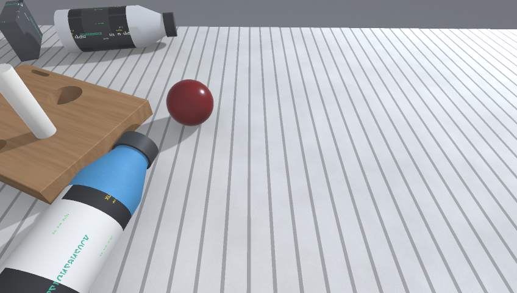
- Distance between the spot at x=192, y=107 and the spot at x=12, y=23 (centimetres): 26.2 cm
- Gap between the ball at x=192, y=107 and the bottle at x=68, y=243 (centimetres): 3.9 cm
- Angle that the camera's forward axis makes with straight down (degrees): 44°
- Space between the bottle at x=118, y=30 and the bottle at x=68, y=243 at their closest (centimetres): 19.0 cm
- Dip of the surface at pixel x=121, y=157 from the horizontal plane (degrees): 26°
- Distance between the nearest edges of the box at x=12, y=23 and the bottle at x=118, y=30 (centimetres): 3.9 cm
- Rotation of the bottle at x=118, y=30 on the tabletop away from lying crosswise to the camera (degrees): 13°
